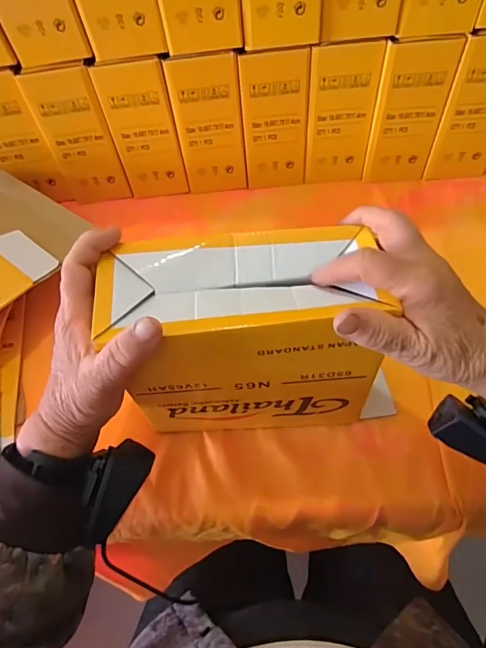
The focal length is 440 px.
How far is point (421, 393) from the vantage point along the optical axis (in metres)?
0.401

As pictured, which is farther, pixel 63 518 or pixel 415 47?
pixel 415 47

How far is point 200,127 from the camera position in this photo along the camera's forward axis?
0.537m

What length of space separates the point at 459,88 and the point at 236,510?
1.687 feet

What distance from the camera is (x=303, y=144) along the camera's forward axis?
22.25 inches

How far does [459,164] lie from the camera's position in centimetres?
57.9

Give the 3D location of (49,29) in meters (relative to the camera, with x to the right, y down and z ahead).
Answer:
(-0.199, -0.304, 0.448)

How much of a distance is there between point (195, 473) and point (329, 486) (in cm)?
11.7

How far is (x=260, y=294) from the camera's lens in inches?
11.37

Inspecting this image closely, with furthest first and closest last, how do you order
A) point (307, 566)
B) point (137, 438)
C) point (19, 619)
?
1. point (307, 566)
2. point (137, 438)
3. point (19, 619)

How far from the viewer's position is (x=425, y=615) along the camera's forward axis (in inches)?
17.41

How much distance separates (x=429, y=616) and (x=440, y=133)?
1.804ft

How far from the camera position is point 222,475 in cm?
38.2

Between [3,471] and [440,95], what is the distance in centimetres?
57.5

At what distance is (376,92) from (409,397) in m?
0.357

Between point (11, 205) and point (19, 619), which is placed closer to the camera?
point (19, 619)

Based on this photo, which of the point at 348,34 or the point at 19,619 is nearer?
the point at 19,619

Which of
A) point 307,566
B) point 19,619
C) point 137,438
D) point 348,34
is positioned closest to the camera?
point 19,619

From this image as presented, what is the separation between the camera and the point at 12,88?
19.42 inches

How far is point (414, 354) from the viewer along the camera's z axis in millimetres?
261

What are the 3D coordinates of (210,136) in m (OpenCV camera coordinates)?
(-0.041, -0.236, 0.547)

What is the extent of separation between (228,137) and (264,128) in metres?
0.046

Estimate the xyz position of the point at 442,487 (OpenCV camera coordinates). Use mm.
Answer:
(169, 138, 368)
